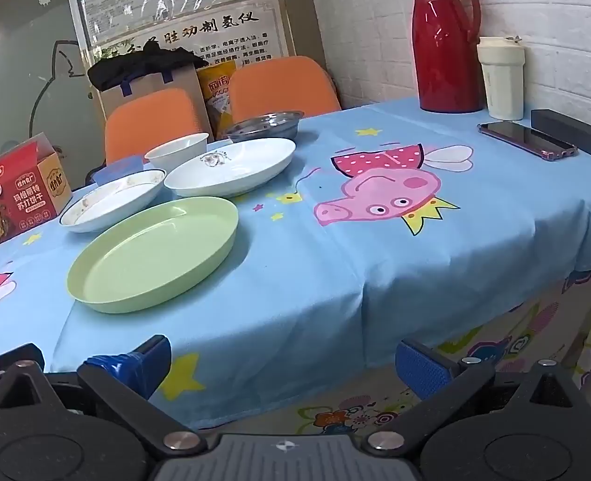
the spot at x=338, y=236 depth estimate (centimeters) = 28
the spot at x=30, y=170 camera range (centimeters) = 49
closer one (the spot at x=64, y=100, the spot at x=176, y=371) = spot at x=176, y=371
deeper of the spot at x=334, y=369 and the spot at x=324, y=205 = spot at x=324, y=205
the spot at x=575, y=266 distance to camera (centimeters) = 28
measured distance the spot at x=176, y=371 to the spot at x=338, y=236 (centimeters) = 16
